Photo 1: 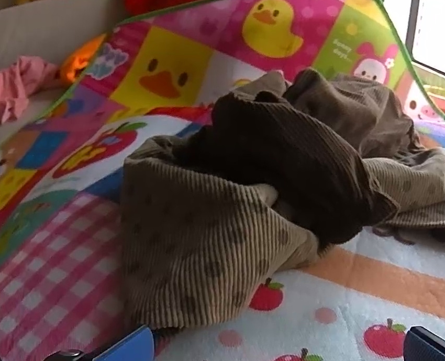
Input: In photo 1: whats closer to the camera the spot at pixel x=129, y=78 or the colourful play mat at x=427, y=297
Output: the colourful play mat at x=427, y=297
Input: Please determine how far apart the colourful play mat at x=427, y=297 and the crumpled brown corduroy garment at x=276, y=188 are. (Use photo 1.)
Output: 137mm
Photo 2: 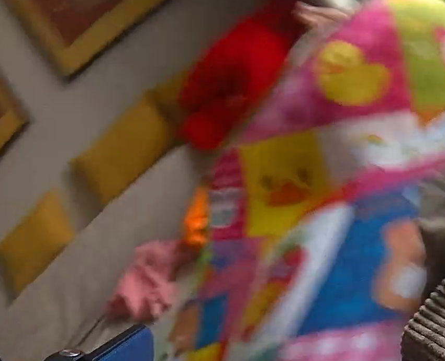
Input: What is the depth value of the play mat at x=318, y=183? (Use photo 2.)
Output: 703mm
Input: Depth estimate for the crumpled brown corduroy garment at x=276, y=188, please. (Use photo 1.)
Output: 279mm
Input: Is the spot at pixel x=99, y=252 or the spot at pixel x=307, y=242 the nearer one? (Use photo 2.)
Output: the spot at pixel x=307, y=242
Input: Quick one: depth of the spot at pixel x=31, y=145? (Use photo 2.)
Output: 1495mm
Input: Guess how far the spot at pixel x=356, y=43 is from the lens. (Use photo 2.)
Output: 612mm
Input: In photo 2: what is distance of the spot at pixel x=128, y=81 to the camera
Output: 1461mm
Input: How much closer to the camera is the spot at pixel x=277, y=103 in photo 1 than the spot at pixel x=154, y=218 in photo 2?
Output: 989mm
